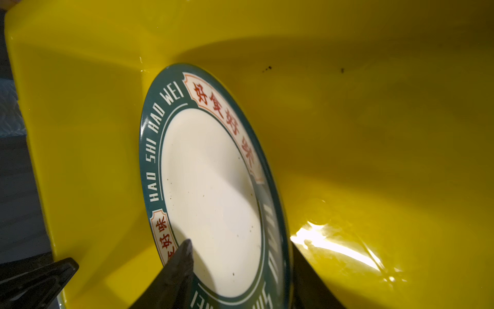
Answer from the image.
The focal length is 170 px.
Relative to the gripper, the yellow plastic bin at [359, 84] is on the right.
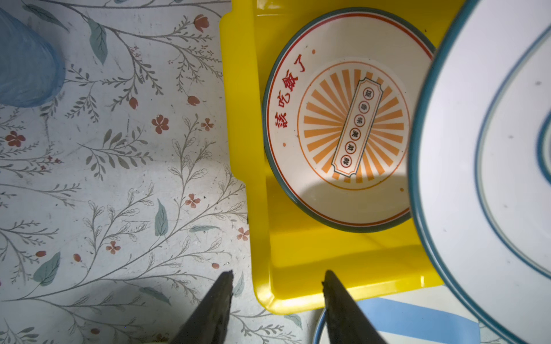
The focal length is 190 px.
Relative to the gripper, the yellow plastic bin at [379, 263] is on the right.
